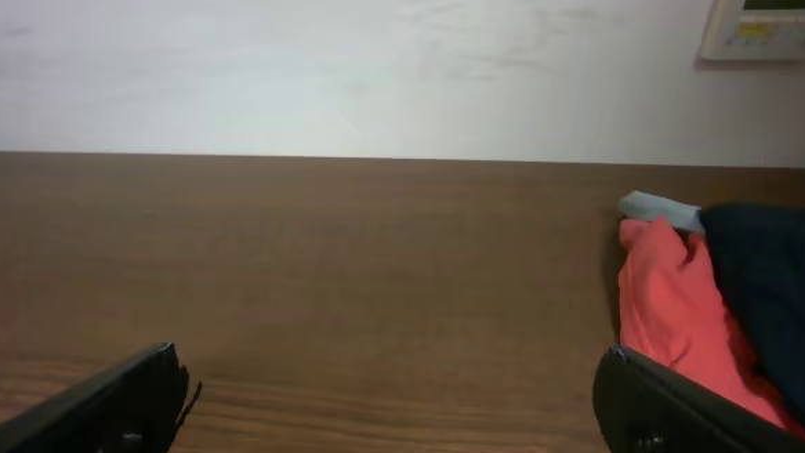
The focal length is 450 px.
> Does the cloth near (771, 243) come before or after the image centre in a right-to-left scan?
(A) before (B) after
A
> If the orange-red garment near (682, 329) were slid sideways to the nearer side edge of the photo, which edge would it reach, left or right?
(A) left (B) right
B
